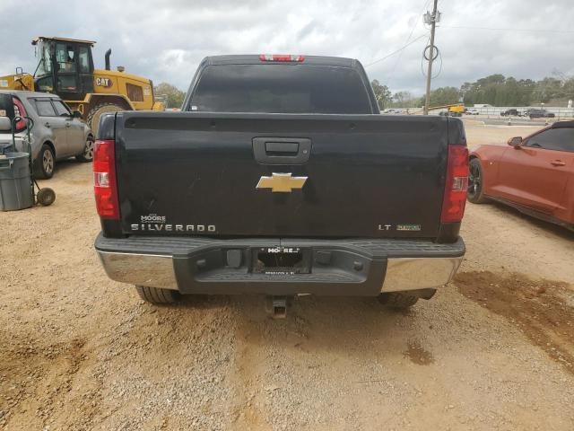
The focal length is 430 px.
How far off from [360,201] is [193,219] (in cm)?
102

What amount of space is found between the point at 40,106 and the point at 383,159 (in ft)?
29.3

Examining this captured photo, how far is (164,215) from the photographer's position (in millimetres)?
2600

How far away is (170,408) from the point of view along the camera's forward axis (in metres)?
2.46

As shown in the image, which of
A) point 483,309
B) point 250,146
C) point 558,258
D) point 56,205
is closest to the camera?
point 250,146

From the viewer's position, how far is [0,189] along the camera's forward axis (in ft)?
21.2

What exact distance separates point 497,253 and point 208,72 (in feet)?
12.9

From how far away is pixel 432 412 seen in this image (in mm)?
2471

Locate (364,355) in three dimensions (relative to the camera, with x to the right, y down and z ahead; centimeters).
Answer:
(55, 98, 304)

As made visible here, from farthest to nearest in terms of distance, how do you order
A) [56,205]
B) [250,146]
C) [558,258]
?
[56,205], [558,258], [250,146]

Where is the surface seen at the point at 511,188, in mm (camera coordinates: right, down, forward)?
(3437, -418, 6582)

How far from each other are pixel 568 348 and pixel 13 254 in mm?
5432

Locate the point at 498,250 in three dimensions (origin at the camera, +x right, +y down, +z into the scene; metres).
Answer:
(2.61, 0.44, 5.32)

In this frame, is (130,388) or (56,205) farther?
(56,205)

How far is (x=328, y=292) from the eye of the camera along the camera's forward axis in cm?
259

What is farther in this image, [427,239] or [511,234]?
[511,234]

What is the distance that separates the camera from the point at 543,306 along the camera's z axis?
3871 millimetres

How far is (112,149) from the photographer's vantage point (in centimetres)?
250

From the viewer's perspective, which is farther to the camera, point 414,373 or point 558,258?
point 558,258

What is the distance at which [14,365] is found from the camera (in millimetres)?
2760

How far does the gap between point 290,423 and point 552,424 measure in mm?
1464

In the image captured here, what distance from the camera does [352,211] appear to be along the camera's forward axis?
2607mm

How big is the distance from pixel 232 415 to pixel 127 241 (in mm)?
1176
